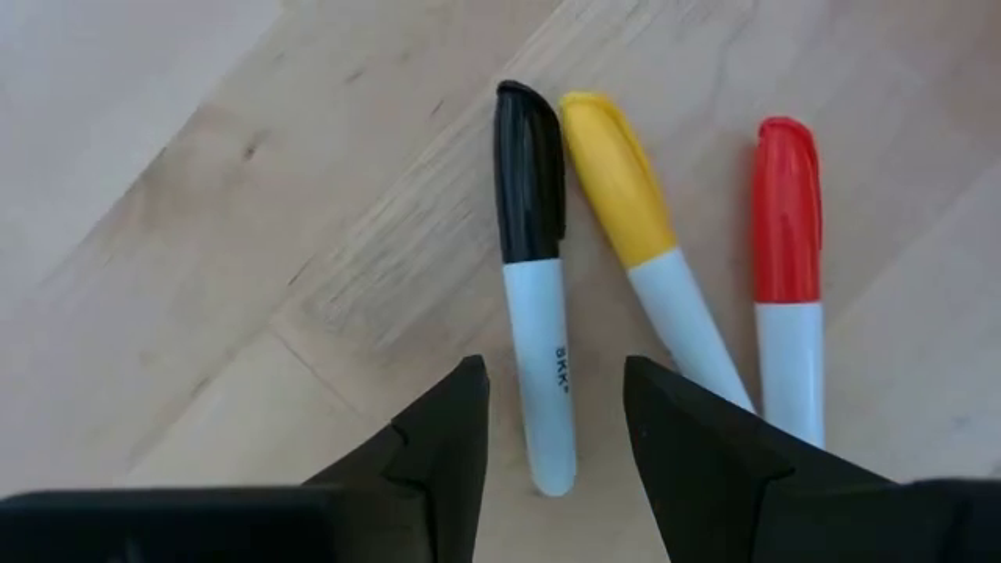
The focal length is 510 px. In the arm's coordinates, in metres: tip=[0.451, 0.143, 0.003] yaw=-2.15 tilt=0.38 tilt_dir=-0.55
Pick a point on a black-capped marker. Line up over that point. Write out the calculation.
Black-capped marker: pixel (534, 282)
Going straight down, the gripper lands at: (551, 375)
Gap right in the image ≈ -0.004 m
Gap up in the image ≈ 0.020 m
Image right, in the arm's axes = (cos(yaw), sin(yaw)) = (cos(-2.15), sin(-2.15)) = (-0.547, -0.837)
Image up, in the arm's axes = (-sin(yaw), cos(yaw)) = (0.837, -0.547)
Move = gap right × image right + gap up × image up = -0.004 × (-0.547, -0.837) + 0.020 × (0.837, -0.547) = (0.019, -0.008) m
New position = tip + move = (0.451, 0.143) + (0.019, -0.008) = (0.470, 0.135) m
Length of the move = √(0.019² + (-0.008)²) = 0.021 m
Lined up already (within 0.02 m)? 0.021 ≥ 0.02, so no
